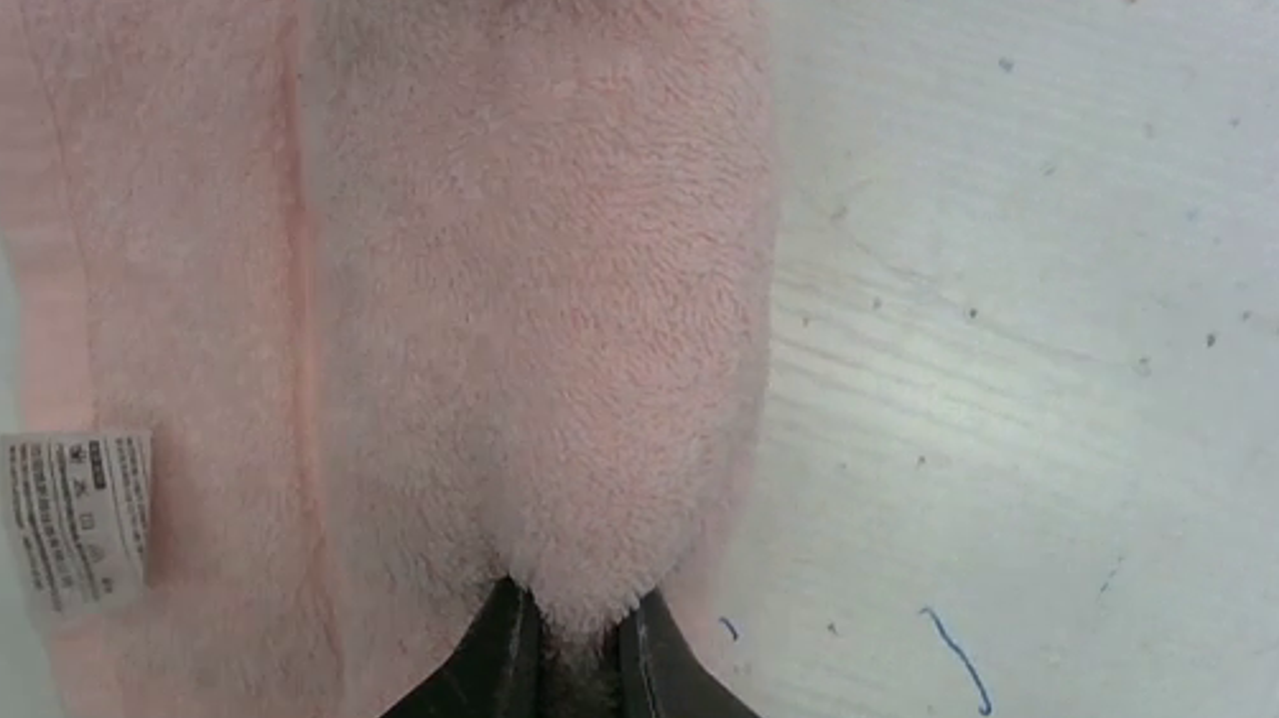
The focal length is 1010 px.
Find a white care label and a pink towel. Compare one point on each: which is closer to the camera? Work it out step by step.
White care label: at (75, 490), depth: about 18.3 cm
Pink towel: at (436, 357), depth: about 15.1 cm
Depths: 15.1 < 18.3
Closer: pink towel
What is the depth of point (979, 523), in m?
0.19
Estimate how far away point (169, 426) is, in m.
0.19
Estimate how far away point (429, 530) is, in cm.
15.1
